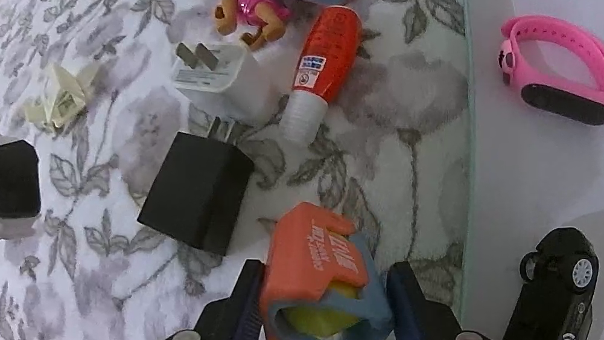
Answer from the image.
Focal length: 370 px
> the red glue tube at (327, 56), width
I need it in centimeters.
The red glue tube at (327, 56) measures 2.4 centimeters across.
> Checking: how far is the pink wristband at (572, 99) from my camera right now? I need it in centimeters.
From the viewpoint of this photo, the pink wristband at (572, 99) is 13.1 centimeters away.
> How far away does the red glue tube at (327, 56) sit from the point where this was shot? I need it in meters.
The z-distance from the camera to the red glue tube at (327, 56) is 0.174 meters.
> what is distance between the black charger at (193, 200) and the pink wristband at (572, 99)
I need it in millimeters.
A string stretched from the black charger at (193, 200) to the pink wristband at (572, 99) would measure 174 millimeters.
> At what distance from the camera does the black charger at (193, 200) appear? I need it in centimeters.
The distance from the camera to the black charger at (193, 200) is 16.0 centimeters.
